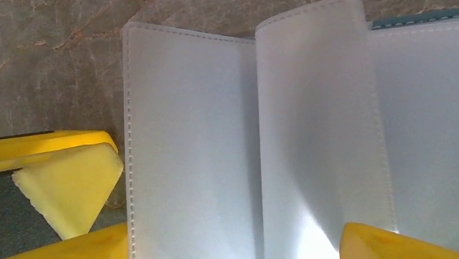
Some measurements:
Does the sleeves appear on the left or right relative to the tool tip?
right
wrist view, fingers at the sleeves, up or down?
up
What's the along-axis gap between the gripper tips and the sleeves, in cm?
2.3 centimetres
